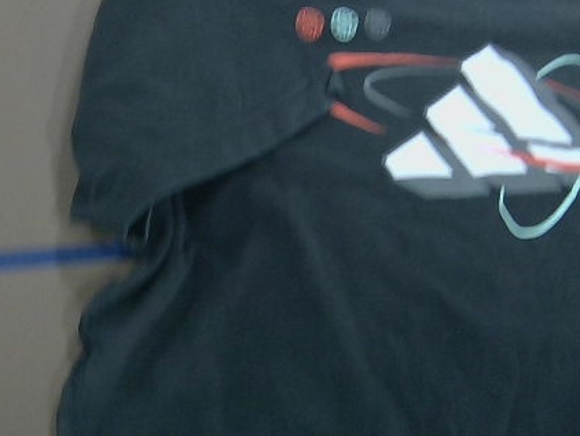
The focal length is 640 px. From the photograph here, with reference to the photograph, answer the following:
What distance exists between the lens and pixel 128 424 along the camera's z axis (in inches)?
10.75

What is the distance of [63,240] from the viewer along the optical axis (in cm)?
29.0

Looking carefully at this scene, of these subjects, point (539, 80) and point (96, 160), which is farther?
point (539, 80)

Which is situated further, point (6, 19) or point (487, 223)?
point (487, 223)

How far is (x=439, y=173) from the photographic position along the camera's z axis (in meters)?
0.357

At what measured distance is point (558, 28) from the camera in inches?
16.20

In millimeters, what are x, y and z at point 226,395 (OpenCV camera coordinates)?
(-30, 82, 292)

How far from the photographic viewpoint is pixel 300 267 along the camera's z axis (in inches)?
12.42

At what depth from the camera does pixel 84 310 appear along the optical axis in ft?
0.922

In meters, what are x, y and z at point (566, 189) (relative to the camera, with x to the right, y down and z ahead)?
(0.161, -0.017, 0.379)

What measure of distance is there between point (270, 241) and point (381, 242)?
0.195 ft

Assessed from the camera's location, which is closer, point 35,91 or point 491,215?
point 35,91

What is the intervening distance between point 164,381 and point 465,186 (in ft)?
0.637

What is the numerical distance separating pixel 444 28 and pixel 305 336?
205mm

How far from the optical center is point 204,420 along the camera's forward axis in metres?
0.285

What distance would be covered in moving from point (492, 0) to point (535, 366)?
0.732 ft

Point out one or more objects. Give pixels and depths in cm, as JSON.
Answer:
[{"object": "graphic", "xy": [488, 135], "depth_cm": 37.2}]

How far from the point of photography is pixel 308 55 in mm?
355
